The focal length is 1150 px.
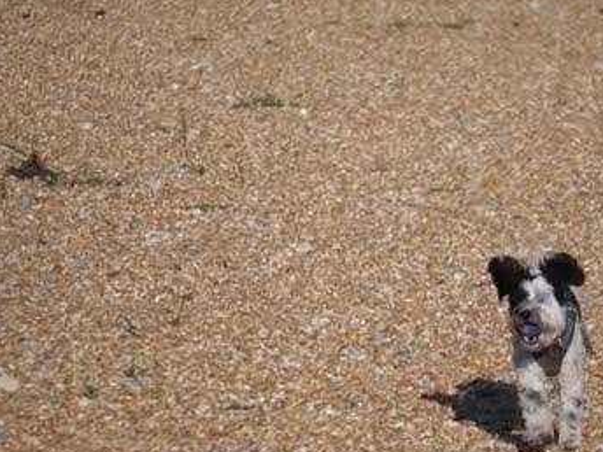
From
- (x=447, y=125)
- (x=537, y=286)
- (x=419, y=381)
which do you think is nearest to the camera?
(x=537, y=286)

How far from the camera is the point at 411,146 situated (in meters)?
11.6

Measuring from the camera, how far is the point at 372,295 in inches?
345

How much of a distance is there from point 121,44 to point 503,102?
177 inches

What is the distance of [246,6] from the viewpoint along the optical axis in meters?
14.9

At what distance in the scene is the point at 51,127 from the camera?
457 inches

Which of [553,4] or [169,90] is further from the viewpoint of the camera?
[553,4]

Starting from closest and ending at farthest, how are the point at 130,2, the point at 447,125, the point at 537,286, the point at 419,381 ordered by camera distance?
the point at 537,286
the point at 419,381
the point at 447,125
the point at 130,2

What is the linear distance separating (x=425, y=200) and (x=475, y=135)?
172cm

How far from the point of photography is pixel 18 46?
13.4 metres

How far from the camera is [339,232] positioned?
982 centimetres

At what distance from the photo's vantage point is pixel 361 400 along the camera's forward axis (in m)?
7.26

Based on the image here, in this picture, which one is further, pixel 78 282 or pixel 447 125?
pixel 447 125

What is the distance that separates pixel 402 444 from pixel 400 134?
5603mm

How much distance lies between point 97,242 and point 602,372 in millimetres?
4146

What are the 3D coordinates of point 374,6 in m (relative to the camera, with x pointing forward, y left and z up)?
(15.12, -0.96, 2.89)

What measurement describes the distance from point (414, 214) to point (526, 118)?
109 inches

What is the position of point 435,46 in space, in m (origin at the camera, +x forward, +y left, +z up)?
(14.18, -1.66, 2.22)

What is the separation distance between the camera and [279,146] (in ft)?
37.6

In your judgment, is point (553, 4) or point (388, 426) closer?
point (388, 426)

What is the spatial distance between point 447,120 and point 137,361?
5730 millimetres

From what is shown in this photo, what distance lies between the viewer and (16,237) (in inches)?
371

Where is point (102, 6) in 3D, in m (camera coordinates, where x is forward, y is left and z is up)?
(14.57, 2.47, 2.74)
